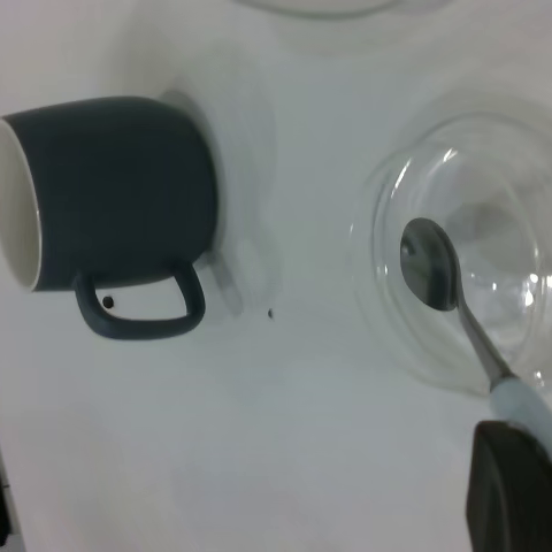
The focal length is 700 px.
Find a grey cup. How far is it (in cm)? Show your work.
Position in the image: (106, 191)
Endpoints: (102, 98), (102, 336)
Apparent span = 336 - 98 = 238 px
Actual span ≈ 11.4 cm
Distance from the camera = focal length × actual span / apparent span = 700 × 11.4 / 238 = 33.5 cm
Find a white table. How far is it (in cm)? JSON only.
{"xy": [254, 460], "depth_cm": 36.5}
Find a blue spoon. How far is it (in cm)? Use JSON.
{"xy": [461, 316], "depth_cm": 22.6}
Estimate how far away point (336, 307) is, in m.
0.29
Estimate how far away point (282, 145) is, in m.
0.30
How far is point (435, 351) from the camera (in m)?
0.25
